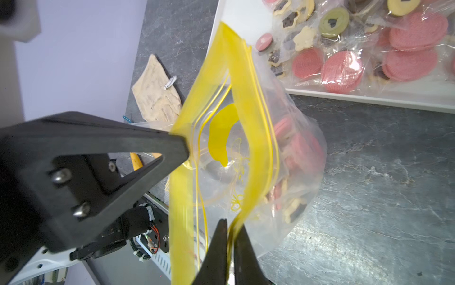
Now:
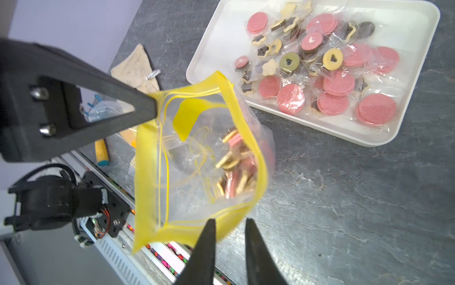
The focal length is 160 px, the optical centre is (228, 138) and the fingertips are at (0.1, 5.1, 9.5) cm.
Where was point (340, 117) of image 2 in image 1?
[426, 81]
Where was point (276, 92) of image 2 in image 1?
[318, 67]
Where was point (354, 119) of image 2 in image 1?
[450, 79]
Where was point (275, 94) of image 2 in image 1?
[317, 71]
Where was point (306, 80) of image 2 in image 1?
[362, 41]
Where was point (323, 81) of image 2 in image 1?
[390, 36]
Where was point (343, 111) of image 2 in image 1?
[430, 71]
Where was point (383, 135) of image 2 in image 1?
out of view
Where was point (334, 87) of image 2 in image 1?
[411, 40]
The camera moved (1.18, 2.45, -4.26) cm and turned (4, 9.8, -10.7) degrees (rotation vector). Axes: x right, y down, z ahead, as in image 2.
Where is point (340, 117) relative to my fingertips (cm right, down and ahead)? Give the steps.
Same point in image 1: (426, 81)
Lens distortion: small
With the camera's turn undone = (426, 81) rotated by (-4, -9.8, 10.7) degrees = (371, 130)
Disparity in x = 371 - 340 = 31 px
Pixels from centre = 371 - 228 = 143 px
Depth = (focal length * move right - pixels from centre * move ahead) / disparity = (160 * 1.18 - 143 * (-4.26)) / 31 = (188.8 - (-609.18)) / 31 = 797.98 / 31 = 25.7 cm
Right of the camera ~ 18.1 cm
Down from the camera ~ -3.1 cm
Offset = (right, down, depth) - fingertips = (18.1, -3.1, 25.7) - (0.1, 5.1, 9.5) = (18.0, -8.2, 16.2) cm
Would closing now pinch that exact spot? no
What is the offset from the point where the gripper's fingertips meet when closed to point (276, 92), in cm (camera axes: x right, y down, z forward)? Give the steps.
Same point in image 1: (318, 67)
Lens distortion: small
With the camera's turn undone = (318, 67) rotated by (-4, -9.8, 10.7) degrees = (292, 98)
Disparity in x = 292 - 276 = 16 px
Pixels from centre = 292 - 228 = 64 px
Depth = (focal length * move right - pixels from centre * move ahead) / disparity = (160 * 1.18 - 64 * (-4.26)) / 16 = (188.8 - (-272.64)) / 16 = 461.44 / 16 = 28.8 cm
Right of the camera ~ 8.7 cm
Down from the camera ~ -7.8 cm
Offset = (right, down, depth) - fingertips = (8.7, -7.8, 28.8) - (0.1, 5.1, 9.5) = (8.6, -12.9, 19.3) cm
Would closing now pinch that exact spot? no
